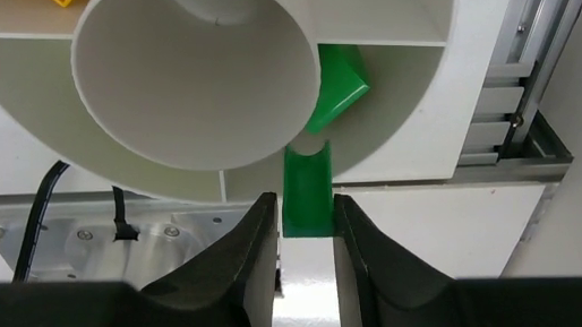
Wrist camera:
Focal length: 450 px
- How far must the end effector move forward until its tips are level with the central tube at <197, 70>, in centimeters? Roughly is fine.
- 4 cm.
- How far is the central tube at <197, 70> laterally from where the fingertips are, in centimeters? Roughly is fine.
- 4 cm to the left.
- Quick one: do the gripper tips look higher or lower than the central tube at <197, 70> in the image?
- Lower.
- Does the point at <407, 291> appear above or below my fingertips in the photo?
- Below.
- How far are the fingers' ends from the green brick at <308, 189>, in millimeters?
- 15 mm.
